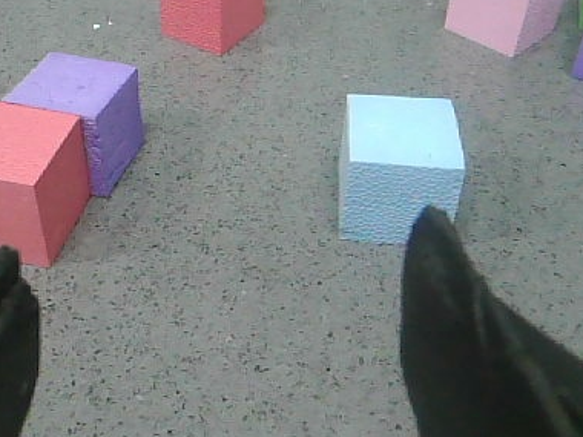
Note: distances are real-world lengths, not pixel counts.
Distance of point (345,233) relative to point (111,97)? 155 mm.
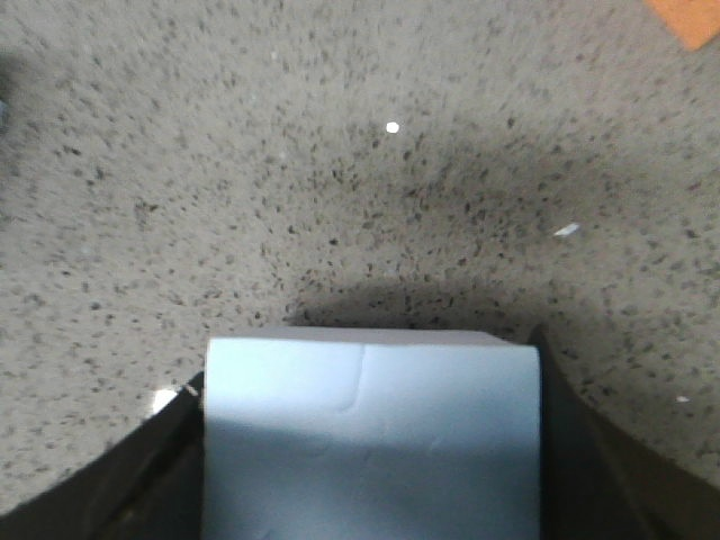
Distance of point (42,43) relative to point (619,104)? 189 mm.
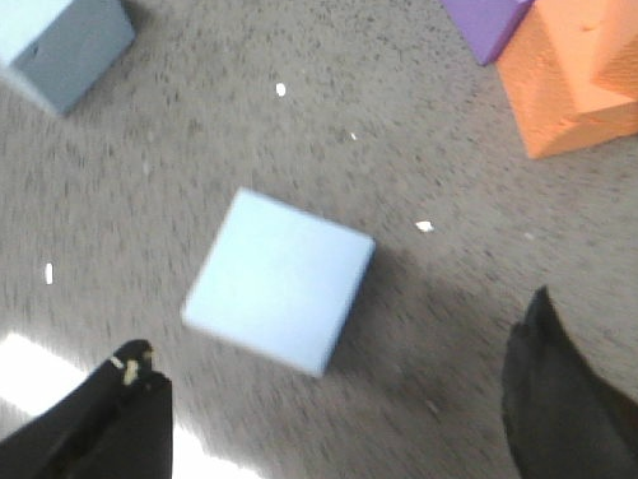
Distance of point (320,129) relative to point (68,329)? 158 mm.
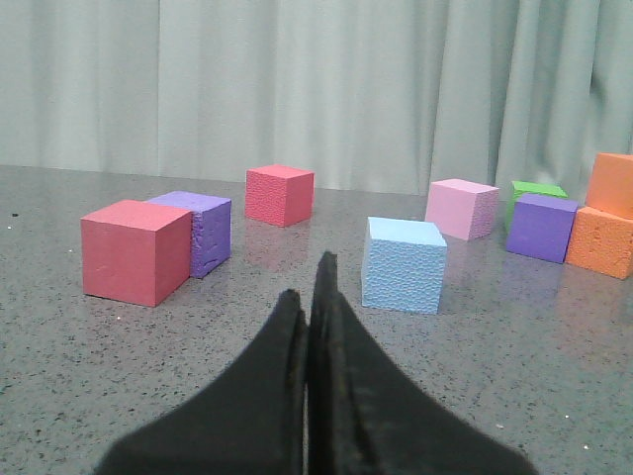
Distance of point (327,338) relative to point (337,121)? 707 mm.
